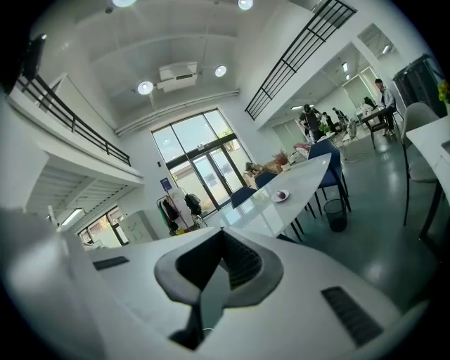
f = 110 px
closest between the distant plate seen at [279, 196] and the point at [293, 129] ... distant plate seen at [279, 196]
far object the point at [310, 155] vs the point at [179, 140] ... point at [179, 140]
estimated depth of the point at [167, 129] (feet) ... 14.1
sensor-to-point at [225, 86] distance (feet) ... 15.8
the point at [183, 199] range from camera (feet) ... 11.3
